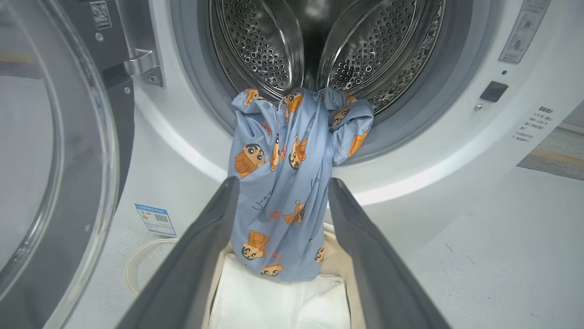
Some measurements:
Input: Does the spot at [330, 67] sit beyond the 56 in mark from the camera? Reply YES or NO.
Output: NO
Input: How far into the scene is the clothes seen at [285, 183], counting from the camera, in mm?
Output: Looks like 340 mm.
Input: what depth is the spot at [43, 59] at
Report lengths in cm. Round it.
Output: The spot at [43, 59] sits about 15 cm away.
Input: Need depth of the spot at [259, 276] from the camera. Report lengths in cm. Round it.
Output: The camera is 43 cm from the spot at [259, 276].
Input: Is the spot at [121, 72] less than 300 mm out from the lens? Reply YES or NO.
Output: YES
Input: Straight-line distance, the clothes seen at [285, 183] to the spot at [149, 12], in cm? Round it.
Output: Looks like 26 cm.
